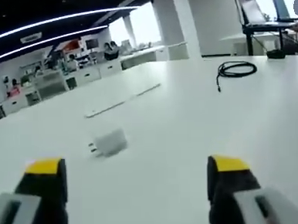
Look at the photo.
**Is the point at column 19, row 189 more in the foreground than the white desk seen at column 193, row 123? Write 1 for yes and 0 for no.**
1

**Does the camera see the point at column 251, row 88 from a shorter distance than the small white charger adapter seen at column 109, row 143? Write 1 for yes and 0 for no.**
0

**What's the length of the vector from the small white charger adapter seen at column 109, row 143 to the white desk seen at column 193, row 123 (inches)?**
6.2in

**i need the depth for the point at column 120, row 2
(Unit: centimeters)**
450.0cm

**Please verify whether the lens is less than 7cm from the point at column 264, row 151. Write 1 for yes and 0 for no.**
0

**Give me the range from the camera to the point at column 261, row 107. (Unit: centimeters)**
27.3cm

